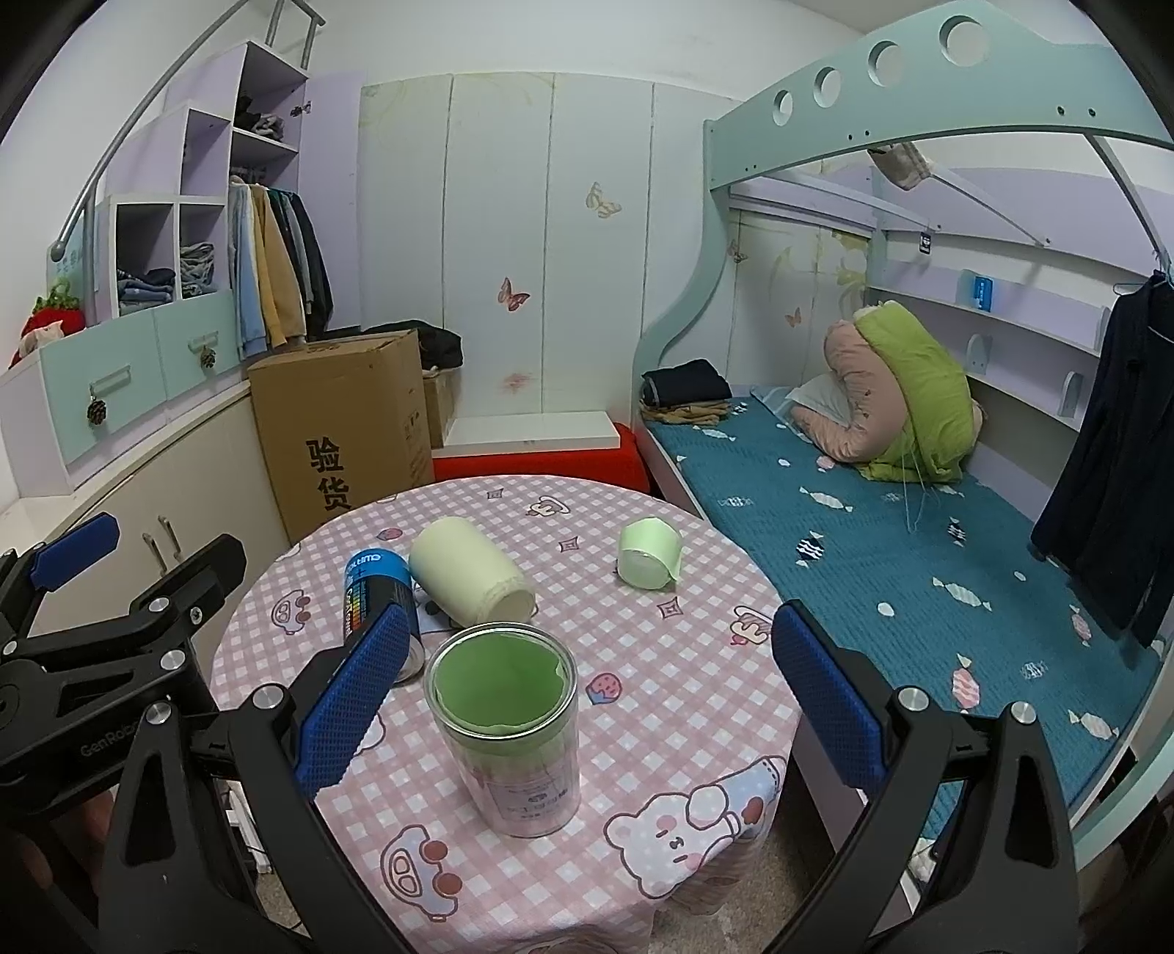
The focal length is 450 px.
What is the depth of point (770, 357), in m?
1.860
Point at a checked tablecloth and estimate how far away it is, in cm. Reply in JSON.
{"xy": [661, 661], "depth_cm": 34.9}
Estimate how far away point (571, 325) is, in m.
1.719
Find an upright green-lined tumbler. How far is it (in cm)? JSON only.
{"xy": [506, 726], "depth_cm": 16.0}
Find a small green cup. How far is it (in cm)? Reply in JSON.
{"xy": [646, 553], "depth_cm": 40.9}
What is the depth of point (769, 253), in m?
1.648
